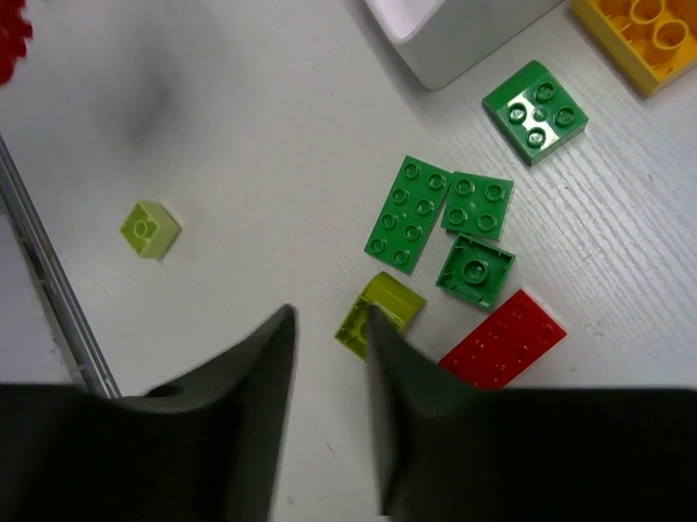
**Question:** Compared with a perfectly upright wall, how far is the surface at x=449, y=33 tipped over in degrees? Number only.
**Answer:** 3

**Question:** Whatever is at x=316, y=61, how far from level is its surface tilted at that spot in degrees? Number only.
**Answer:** 0

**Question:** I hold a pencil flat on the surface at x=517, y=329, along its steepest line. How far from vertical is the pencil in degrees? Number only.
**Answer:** 88

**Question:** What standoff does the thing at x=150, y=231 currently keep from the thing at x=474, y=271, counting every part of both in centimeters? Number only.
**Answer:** 20

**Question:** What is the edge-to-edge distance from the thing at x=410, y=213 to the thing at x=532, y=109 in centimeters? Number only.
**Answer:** 3

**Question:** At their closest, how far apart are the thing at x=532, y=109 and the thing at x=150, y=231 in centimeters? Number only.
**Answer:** 23

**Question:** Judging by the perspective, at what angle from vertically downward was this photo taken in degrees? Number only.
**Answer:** 23

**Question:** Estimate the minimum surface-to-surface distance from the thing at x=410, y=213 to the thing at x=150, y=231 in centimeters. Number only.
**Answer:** 15

